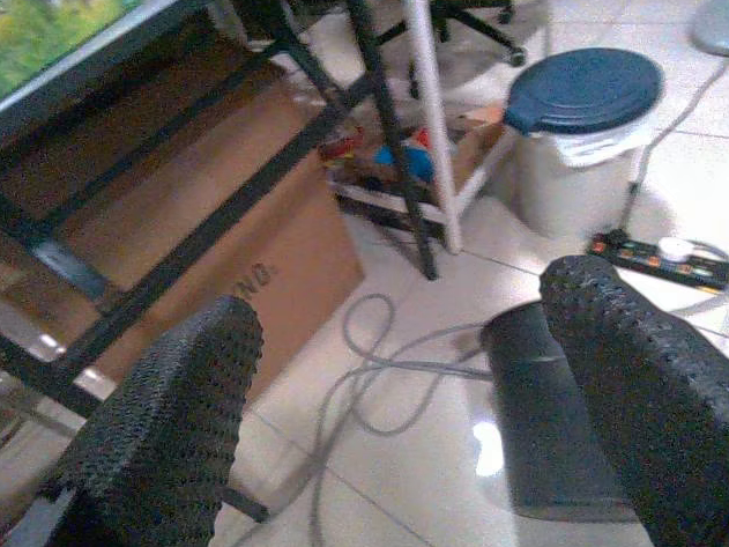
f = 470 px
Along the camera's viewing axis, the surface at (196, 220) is 0.658 m out.
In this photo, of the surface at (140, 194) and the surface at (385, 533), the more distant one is the surface at (385, 533).
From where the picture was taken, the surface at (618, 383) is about 0.070 m away.
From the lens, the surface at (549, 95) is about 0.809 m away.
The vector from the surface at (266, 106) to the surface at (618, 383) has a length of 0.696 m.
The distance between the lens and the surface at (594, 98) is 0.773 m.
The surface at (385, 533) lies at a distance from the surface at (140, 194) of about 0.612 m.
